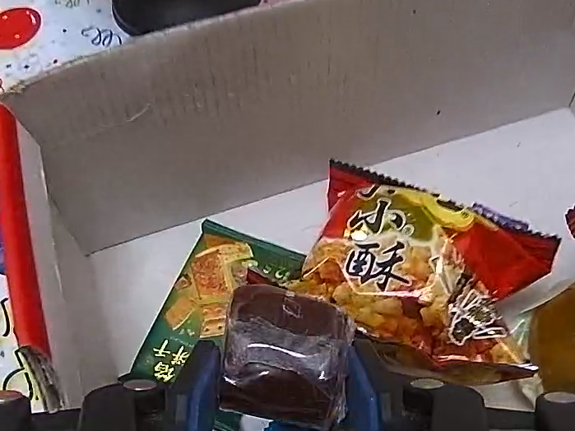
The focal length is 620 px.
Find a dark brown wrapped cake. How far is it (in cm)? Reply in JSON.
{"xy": [285, 356], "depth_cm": 14.2}
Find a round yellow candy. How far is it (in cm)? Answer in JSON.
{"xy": [573, 340], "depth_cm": 22.5}
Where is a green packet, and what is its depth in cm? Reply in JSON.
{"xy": [199, 294], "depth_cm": 25.4}
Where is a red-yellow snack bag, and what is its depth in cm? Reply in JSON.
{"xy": [421, 286], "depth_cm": 19.7}
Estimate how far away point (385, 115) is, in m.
0.276
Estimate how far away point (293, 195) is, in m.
0.296
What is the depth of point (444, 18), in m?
0.242
